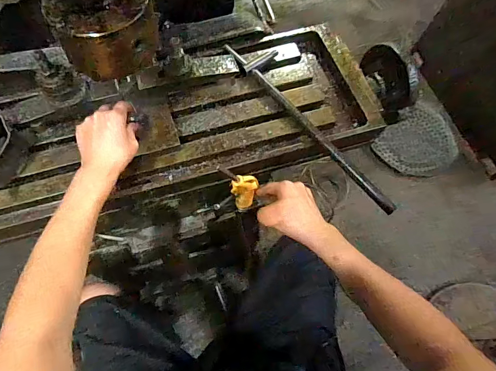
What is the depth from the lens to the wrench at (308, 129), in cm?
55.2
